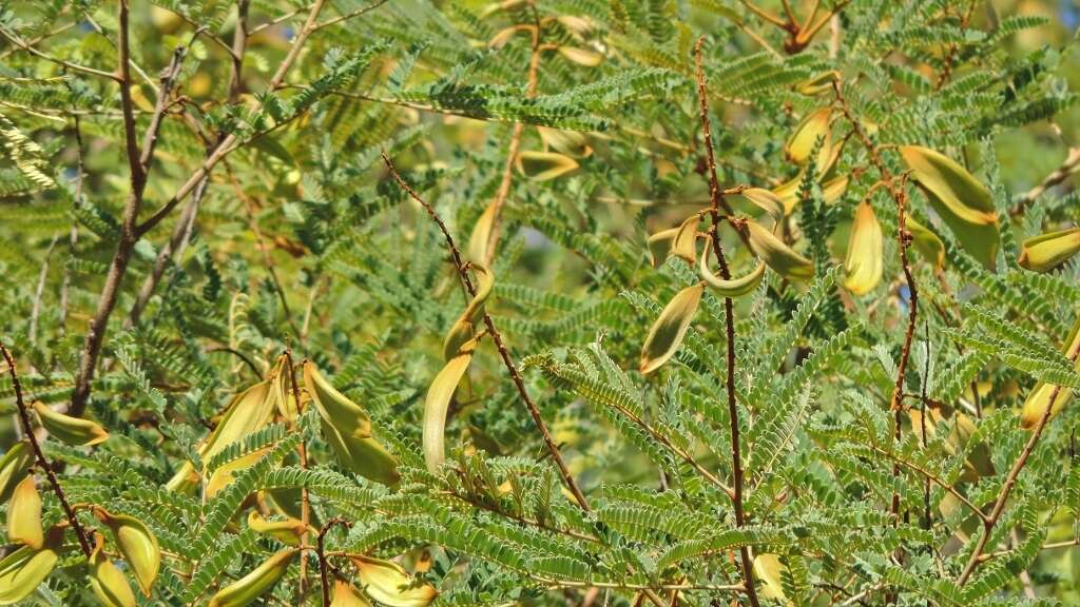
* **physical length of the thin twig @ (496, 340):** 18.8 cm
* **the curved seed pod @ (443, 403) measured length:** 6.0 cm
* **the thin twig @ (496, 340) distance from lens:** 89.7 cm
